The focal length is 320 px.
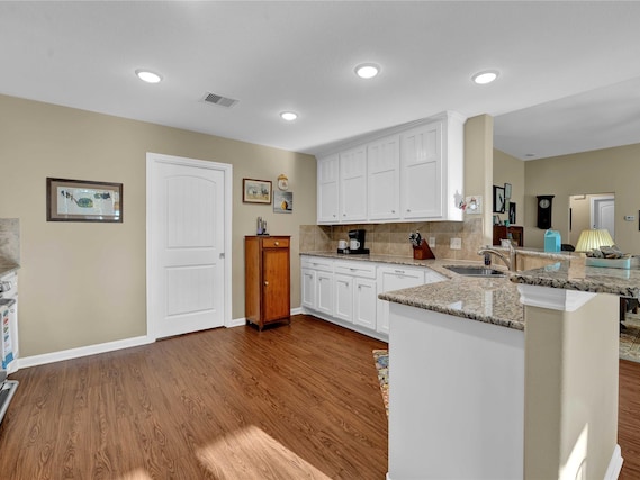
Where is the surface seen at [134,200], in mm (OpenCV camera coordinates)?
(-1956, -415, 3438)

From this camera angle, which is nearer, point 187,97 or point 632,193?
point 187,97

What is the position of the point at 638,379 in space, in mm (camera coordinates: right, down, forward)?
(2584, 1132, 2590)

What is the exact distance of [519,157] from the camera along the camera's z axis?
6.13 metres

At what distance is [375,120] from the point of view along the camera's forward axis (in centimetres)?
340

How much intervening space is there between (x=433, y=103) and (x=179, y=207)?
2.90m

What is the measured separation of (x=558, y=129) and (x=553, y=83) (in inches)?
90.8

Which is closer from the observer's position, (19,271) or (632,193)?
(19,271)

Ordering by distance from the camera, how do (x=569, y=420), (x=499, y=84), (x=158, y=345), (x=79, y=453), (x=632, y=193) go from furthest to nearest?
(x=632, y=193)
(x=158, y=345)
(x=499, y=84)
(x=79, y=453)
(x=569, y=420)

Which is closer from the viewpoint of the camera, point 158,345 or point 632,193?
point 158,345

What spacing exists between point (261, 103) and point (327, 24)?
51.1 inches

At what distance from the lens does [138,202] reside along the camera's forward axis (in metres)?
3.46

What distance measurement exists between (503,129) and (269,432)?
14.7 feet

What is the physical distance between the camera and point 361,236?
4.59 m

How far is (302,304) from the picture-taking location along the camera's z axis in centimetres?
473

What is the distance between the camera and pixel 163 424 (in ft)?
6.71

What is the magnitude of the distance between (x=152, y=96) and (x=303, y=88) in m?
1.33

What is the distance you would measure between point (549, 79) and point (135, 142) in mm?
3824

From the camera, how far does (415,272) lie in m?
3.18

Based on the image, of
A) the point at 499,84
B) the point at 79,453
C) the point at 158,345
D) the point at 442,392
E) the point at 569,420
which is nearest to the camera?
the point at 569,420

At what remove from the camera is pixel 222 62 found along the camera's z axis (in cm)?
226

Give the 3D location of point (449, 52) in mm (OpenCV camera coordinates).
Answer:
(842, -1220, 2091)

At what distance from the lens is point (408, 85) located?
2.58m
